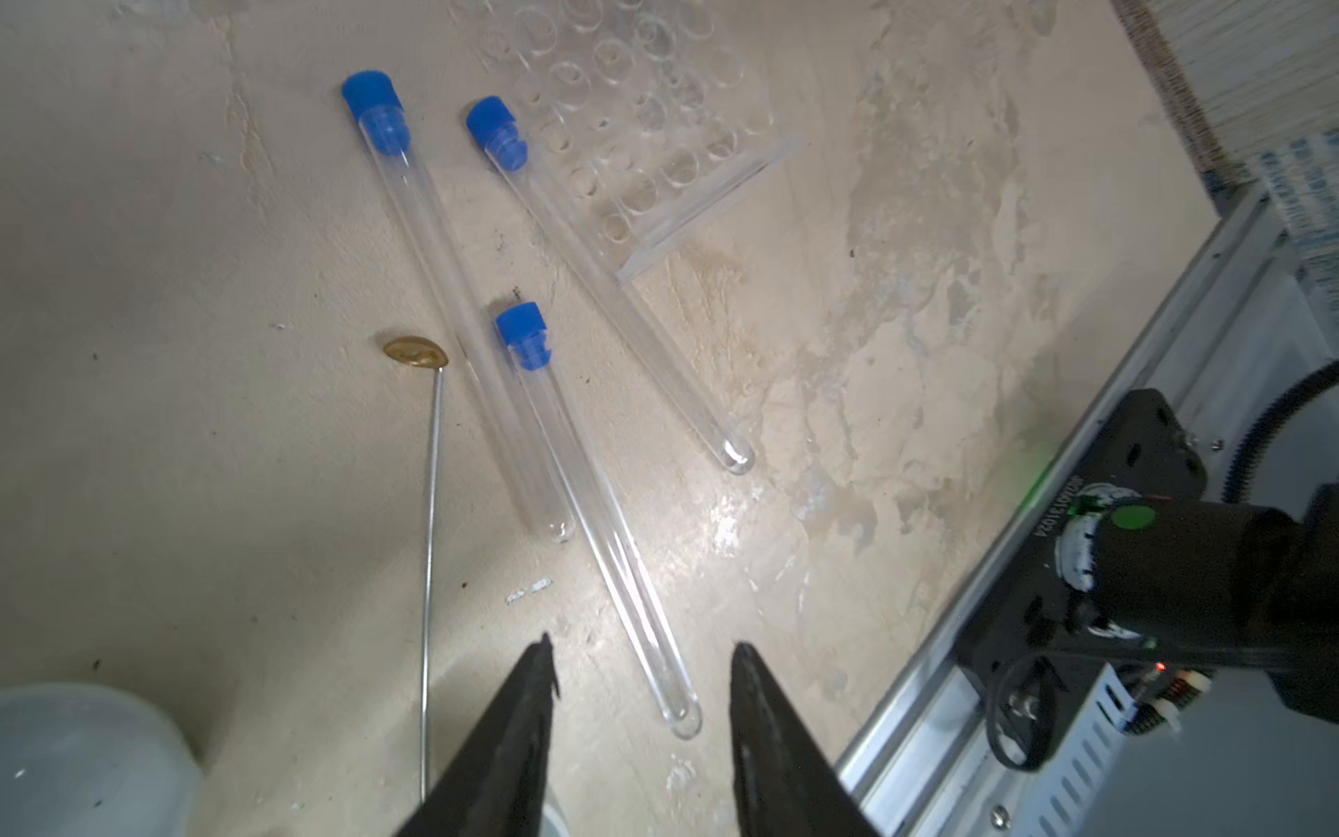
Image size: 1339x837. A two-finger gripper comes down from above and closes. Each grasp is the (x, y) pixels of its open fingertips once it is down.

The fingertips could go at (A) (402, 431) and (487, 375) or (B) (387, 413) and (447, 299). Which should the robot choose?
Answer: B

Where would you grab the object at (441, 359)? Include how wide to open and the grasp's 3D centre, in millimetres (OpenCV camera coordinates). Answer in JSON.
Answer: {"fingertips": [[409, 400], [432, 308]], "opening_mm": 31, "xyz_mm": [-76, -16, 162]}

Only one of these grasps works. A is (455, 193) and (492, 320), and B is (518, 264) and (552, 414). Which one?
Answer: B

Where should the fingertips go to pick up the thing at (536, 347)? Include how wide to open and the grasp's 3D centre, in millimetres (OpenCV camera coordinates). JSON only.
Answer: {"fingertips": [[471, 354], [572, 331]], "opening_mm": 37, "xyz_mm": [-44, -21, 172]}

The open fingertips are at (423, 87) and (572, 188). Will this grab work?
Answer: No

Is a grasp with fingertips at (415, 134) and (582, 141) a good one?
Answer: No

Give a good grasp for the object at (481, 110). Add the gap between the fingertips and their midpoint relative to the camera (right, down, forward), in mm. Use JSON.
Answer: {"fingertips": [[464, 59], [536, 218]], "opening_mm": 60, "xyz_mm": [-53, -92, 175]}

